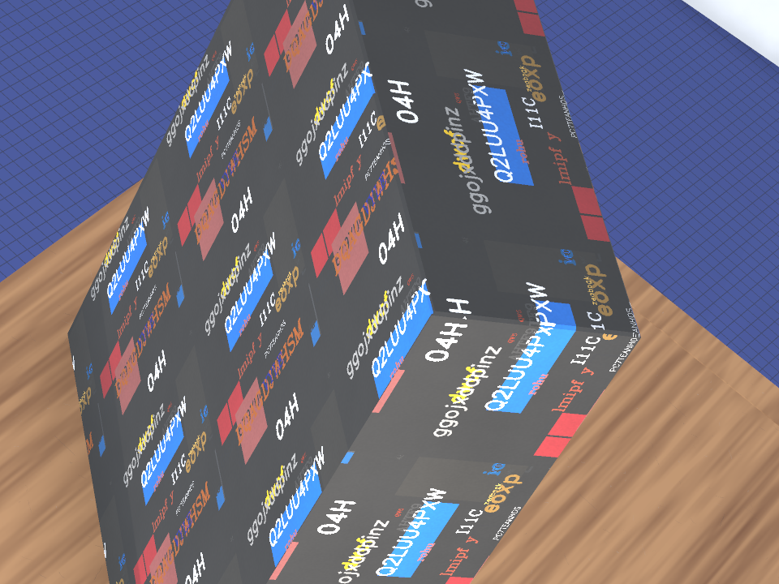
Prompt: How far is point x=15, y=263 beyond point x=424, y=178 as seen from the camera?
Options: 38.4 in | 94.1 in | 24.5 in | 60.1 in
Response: 94.1 in

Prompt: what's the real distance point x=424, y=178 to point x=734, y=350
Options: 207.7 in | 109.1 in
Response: 109.1 in

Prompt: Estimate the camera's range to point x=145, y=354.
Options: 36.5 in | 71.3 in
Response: 36.5 in

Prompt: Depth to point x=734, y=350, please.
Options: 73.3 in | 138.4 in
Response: 138.4 in

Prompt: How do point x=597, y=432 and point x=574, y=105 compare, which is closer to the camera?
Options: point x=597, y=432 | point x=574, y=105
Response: point x=597, y=432

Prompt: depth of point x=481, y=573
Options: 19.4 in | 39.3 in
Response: 39.3 in

